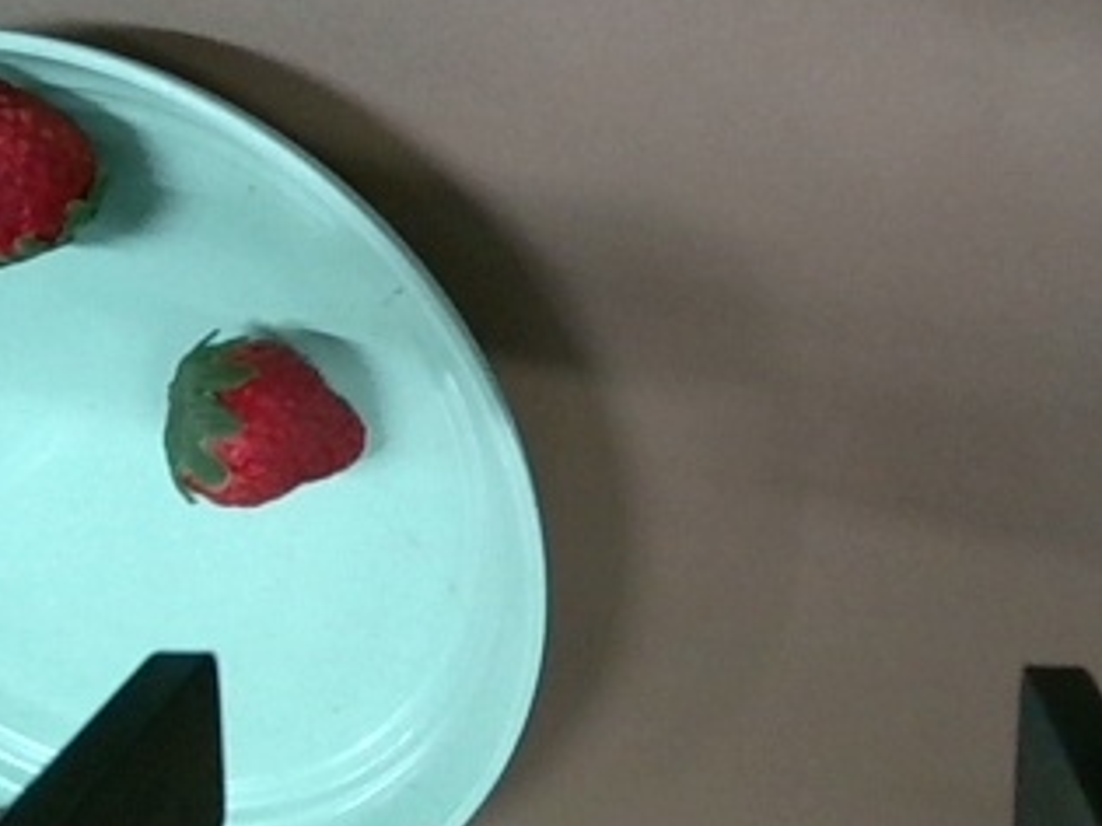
**open gripper how much for the strawberry @ x=257, y=421? Measure in millimetres.**
35 mm

**What distance separates the strawberry @ x=257, y=421 from the camera? Measure in millimetres.**
245 mm

